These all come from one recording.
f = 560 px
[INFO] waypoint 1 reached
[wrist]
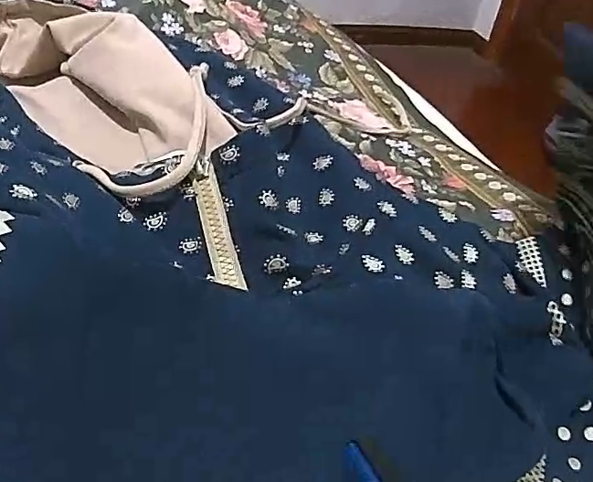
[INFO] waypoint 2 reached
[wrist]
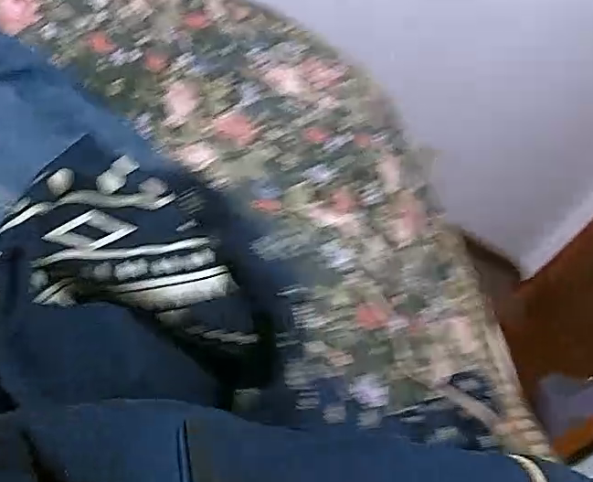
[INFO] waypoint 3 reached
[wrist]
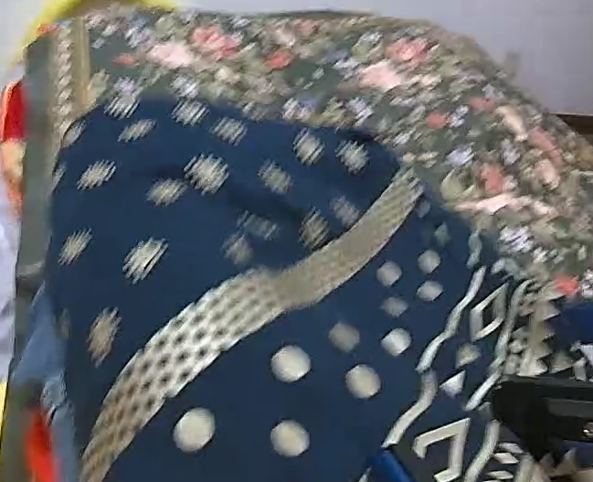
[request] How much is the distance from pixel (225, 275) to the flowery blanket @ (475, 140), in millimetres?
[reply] The distance is about 507 mm.
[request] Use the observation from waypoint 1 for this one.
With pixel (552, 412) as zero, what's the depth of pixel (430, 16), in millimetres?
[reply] I'd say 1775 mm.
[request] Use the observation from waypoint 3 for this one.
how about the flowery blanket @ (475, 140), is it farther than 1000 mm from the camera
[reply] nope
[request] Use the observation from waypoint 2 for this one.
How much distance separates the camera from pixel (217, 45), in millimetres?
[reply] 647 mm, roughly.
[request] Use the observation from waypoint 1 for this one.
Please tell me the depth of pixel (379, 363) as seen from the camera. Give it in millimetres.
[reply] Depth: 261 mm.
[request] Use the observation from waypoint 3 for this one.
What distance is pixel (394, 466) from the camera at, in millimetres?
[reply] I'd say 103 mm.
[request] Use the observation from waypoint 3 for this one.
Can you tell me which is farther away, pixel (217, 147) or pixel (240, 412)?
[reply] I think pixel (217, 147).
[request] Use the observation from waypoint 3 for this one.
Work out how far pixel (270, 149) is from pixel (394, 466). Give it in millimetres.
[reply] It's about 135 mm.
